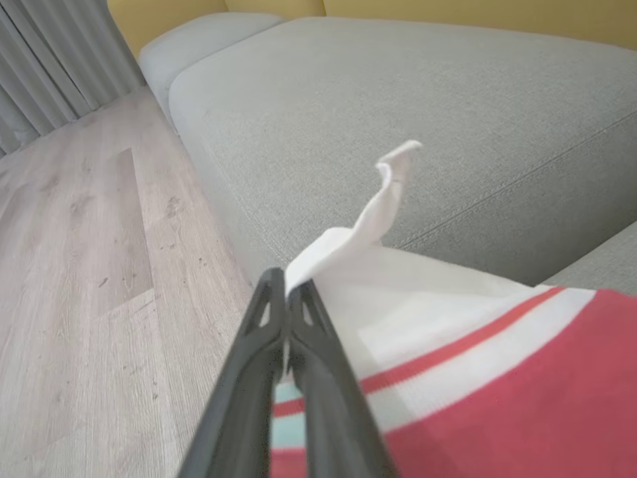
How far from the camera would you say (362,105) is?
51.3 cm

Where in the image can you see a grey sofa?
[439, 114]

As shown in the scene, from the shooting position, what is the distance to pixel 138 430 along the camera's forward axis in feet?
2.051

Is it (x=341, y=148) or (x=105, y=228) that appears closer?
(x=341, y=148)

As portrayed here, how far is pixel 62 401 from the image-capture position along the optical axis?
0.714m

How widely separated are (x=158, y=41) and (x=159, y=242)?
4.390 feet

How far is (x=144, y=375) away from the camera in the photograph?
2.351 ft

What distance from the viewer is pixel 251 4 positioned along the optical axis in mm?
1710

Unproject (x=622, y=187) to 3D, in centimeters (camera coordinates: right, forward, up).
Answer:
(32.3, 40.8, 5.5)

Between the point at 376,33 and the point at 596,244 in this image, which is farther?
the point at 376,33

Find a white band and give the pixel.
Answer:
(478, 360)

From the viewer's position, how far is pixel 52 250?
1.226m

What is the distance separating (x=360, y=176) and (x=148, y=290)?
0.740m

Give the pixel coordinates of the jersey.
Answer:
(588, 397)

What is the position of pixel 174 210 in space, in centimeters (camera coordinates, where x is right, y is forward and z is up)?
(-49.1, 119.6, 9.7)

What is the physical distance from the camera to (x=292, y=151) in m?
0.488

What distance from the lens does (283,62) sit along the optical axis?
784 mm

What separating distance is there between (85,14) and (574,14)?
3.103 metres

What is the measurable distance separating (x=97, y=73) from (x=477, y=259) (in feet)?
10.653

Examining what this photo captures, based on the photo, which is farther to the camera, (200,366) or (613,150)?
(200,366)
